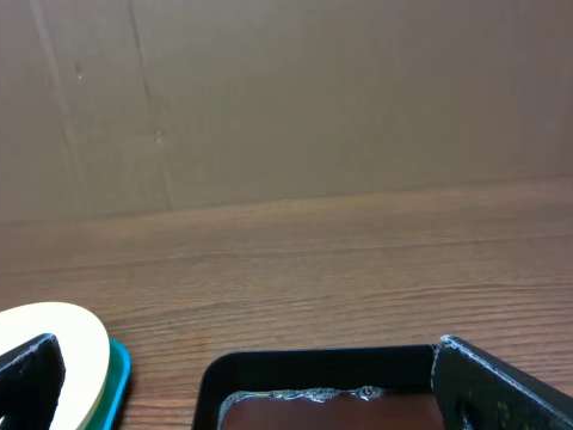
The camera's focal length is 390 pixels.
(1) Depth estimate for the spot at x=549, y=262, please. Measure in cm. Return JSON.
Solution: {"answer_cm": 43.6}
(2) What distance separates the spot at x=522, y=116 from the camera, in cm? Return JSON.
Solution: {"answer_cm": 61.9}
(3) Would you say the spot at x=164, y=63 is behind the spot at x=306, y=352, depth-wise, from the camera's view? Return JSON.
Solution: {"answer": true}
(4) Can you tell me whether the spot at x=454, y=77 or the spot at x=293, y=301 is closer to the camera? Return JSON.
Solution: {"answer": "spot at x=293, y=301"}
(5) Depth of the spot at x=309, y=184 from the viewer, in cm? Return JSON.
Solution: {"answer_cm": 64.3}
